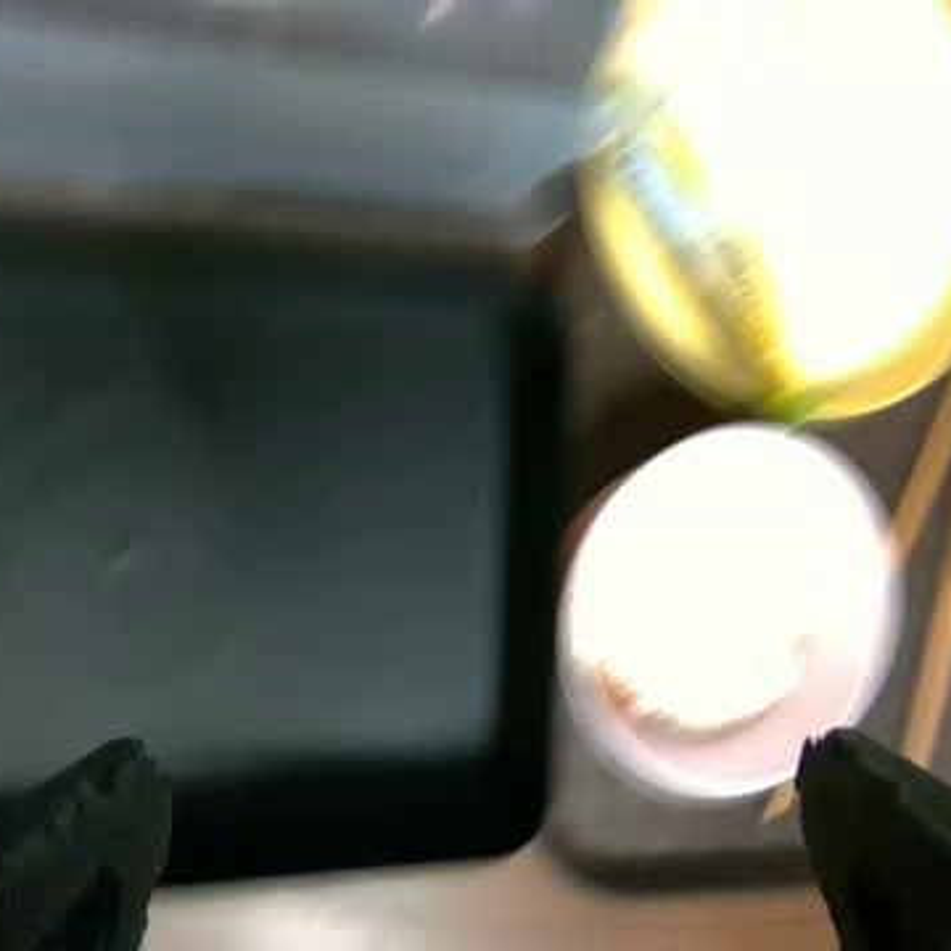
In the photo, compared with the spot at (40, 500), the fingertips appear lower.
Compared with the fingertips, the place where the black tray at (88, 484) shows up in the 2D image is higher.
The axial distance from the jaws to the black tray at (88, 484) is 0.165 meters.
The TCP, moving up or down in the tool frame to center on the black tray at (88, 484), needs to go 0.046 meters down.
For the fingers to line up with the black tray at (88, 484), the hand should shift 0.119 meters to the left.
